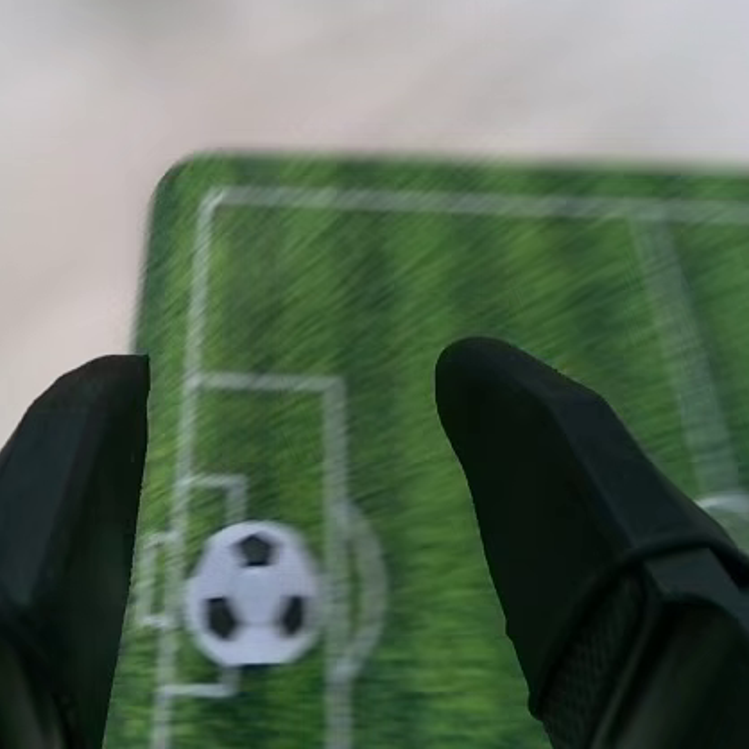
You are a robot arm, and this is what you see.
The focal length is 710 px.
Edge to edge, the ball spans one inch.
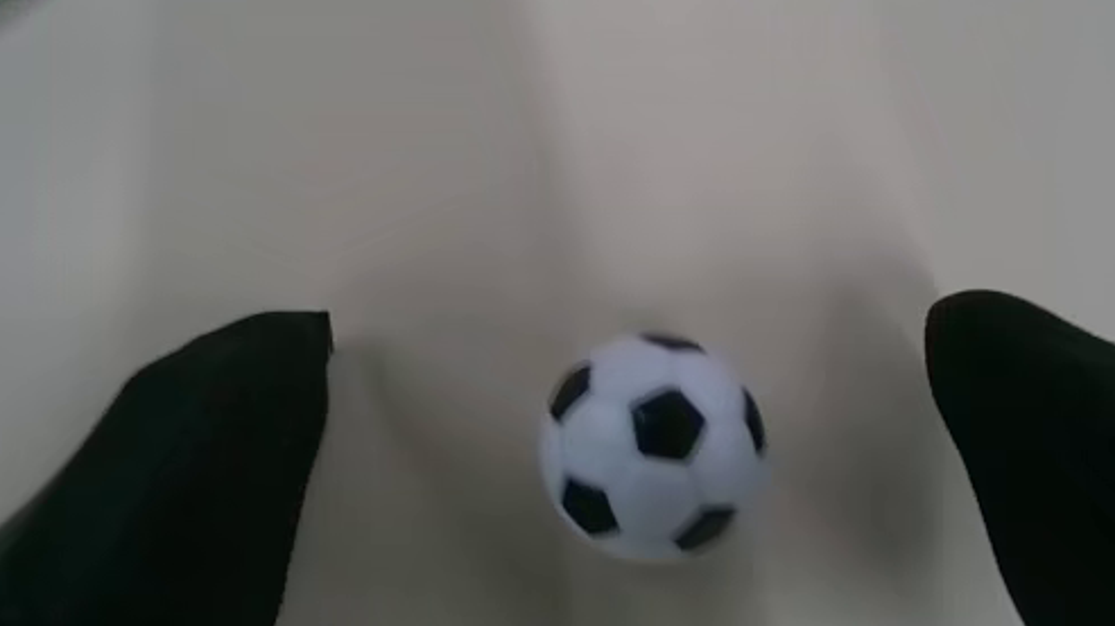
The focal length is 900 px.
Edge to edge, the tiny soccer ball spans one inch.
